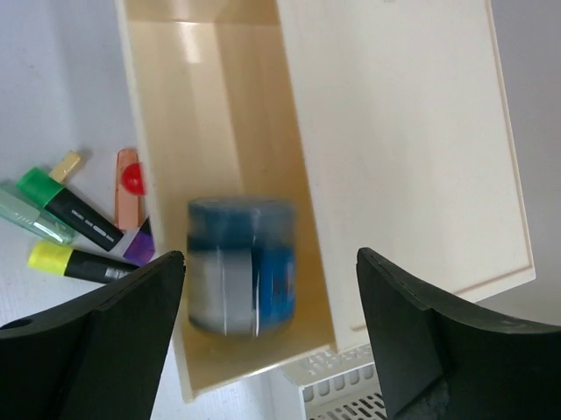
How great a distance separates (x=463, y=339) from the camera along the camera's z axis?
2.46 inches

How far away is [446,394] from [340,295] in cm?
11.9

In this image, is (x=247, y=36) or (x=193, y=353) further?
(x=247, y=36)

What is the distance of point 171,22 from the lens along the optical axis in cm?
24.1

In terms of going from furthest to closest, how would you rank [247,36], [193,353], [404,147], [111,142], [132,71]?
[111,142]
[247,36]
[404,147]
[193,353]
[132,71]

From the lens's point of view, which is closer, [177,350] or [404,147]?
[177,350]

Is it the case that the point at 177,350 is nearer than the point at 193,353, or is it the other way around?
the point at 177,350

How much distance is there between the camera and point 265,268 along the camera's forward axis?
18.5cm

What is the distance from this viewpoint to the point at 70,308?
8.6 cm

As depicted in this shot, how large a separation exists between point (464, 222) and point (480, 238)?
0.73 inches

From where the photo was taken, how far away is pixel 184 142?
0.243 meters

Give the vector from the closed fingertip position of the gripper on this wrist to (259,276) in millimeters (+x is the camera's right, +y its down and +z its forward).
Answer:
(-7, 14, 34)

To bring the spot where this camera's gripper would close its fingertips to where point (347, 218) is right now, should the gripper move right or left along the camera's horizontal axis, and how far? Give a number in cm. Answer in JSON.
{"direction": "right", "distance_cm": 4.1}

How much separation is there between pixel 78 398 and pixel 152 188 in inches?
3.95

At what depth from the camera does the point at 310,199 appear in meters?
0.188

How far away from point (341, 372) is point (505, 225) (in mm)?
227

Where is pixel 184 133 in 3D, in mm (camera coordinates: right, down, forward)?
(-69, -56, 244)

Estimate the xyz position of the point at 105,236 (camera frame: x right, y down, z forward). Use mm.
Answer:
(-179, 25, 348)

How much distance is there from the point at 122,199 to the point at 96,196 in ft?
0.091

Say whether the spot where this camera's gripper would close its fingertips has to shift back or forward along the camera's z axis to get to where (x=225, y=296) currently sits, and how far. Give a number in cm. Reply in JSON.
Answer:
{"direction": "forward", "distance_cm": 2.9}

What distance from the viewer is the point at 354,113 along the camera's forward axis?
197mm

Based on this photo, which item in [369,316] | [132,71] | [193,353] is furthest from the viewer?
[193,353]

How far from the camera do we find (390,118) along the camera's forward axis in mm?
207

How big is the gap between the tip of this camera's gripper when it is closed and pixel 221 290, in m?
0.045

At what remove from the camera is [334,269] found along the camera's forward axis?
0.615 ft

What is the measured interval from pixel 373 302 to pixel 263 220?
3.14 inches

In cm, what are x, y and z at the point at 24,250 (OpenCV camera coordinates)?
(-24.9, 3.7, 33.1)
